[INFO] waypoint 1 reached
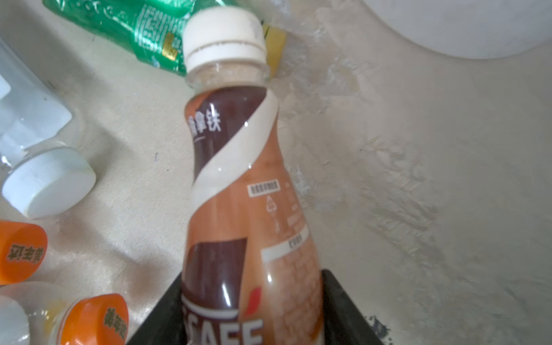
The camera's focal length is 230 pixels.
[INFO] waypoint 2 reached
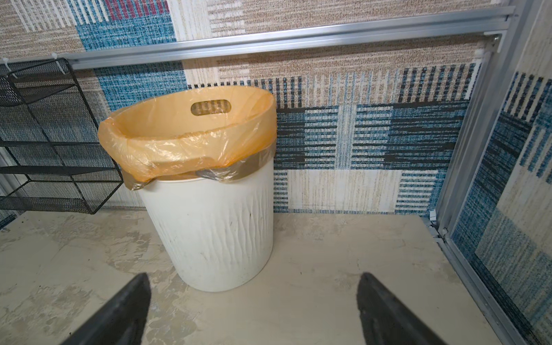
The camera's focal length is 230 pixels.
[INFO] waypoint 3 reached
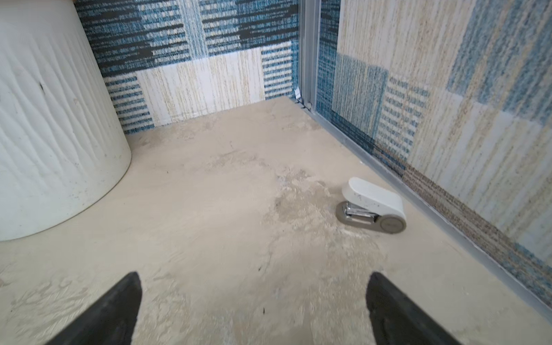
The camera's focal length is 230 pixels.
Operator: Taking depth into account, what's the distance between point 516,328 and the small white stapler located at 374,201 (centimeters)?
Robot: 12.4 cm.
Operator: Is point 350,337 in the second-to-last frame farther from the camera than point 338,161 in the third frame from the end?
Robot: Yep.
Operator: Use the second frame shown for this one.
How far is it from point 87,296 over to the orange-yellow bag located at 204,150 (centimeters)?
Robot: 41.0 cm.
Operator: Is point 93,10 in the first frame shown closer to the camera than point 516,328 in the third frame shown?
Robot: Yep.
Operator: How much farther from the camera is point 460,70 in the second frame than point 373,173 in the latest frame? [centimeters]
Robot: 11.0 cm.
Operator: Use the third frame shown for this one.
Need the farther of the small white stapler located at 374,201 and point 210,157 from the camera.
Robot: Point 210,157.
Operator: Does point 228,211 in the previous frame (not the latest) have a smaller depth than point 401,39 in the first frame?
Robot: Nope.
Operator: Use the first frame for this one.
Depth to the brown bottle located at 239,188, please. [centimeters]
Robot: 7.3 cm.
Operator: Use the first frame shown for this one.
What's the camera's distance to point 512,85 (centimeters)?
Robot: 19.6 cm.
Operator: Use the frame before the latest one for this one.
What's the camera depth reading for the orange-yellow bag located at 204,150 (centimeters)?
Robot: 26.1 cm.
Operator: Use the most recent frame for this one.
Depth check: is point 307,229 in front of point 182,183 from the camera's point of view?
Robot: Yep.
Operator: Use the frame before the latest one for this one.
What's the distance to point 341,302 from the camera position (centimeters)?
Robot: 41.7 cm.
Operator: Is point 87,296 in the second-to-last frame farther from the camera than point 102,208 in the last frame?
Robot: Yep.
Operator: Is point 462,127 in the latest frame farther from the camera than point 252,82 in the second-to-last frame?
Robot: Nope.
